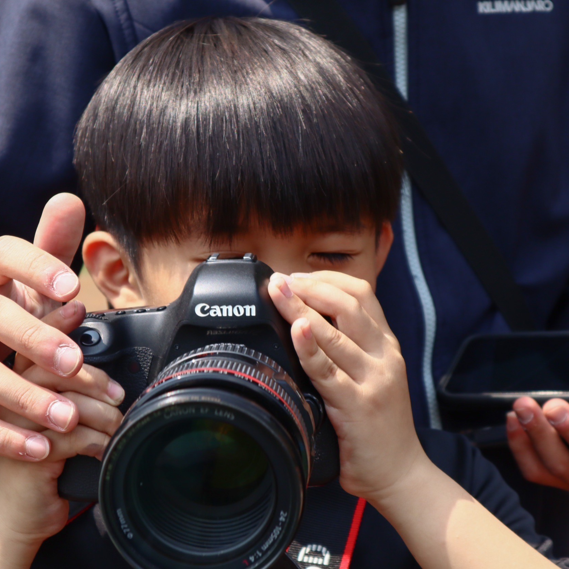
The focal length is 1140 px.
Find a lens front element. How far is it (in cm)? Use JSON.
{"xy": [203, 487], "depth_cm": 46.9}
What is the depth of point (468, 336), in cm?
65.5
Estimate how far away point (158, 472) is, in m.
0.462
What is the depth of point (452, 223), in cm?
65.7
